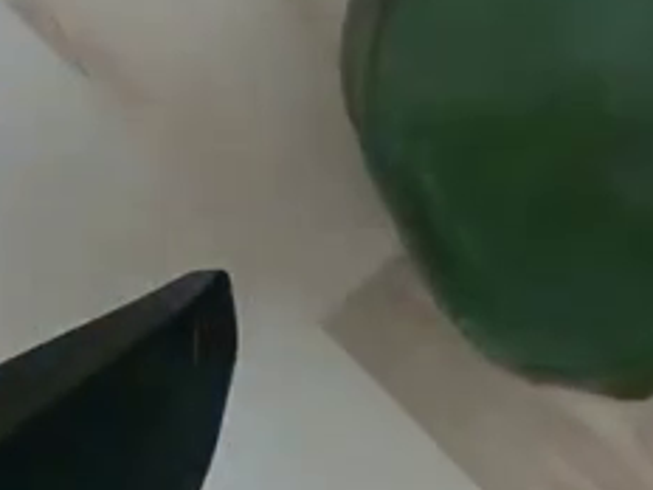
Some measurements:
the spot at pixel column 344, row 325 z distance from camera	15.7 centimeters
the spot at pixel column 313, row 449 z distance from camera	16.0 centimeters
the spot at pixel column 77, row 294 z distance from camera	15.3 centimeters
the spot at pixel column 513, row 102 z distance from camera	11.0 centimeters
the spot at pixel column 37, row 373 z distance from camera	8.5 centimeters
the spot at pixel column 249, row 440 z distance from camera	15.9 centimeters
